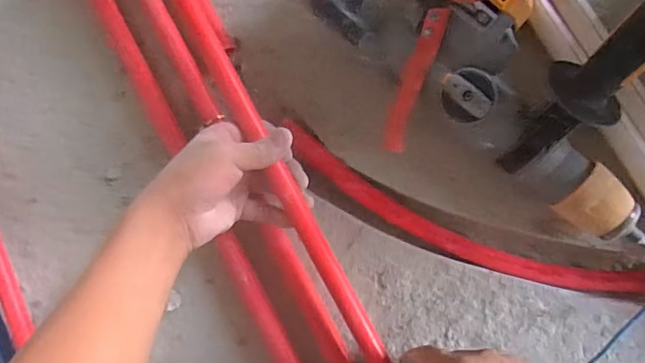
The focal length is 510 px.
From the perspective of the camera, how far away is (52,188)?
55.5 centimetres

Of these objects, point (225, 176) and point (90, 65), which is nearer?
point (225, 176)

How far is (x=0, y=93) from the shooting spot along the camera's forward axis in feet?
1.86

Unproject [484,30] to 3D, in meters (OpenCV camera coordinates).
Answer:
(0.133, -0.124, 0.413)

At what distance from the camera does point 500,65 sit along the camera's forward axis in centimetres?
43.2

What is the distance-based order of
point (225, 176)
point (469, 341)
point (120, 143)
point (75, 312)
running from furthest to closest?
point (120, 143), point (469, 341), point (225, 176), point (75, 312)

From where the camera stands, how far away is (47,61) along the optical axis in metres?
0.56

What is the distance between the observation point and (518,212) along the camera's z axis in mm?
478

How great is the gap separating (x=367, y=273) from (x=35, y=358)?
0.28 m

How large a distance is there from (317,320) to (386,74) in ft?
0.79

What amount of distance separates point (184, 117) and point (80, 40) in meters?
0.14

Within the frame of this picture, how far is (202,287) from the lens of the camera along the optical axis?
52.4 cm

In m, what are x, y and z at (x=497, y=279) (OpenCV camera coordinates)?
(0.166, 0.093, 0.477)

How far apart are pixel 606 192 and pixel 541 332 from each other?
14.5 cm

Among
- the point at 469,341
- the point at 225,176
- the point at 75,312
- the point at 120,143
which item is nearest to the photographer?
the point at 75,312

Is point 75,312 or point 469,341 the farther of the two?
point 469,341

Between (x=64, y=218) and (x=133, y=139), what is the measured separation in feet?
0.38

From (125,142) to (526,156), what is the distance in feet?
1.30

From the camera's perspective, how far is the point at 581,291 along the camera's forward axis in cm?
46.7

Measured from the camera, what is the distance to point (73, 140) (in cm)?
55.7

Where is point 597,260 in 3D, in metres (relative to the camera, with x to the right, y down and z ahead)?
(0.274, 0.079, 0.500)

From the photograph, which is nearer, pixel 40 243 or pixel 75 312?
pixel 75 312

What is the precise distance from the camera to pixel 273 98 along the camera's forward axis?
520 mm
